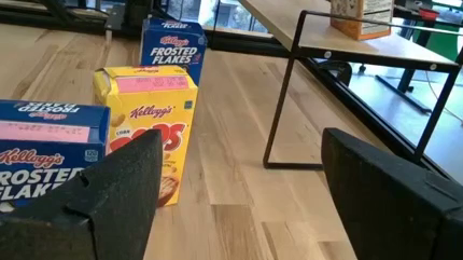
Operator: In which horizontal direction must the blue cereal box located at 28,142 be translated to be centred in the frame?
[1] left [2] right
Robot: 2
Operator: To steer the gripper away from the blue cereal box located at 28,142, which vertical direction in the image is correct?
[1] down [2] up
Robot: 2
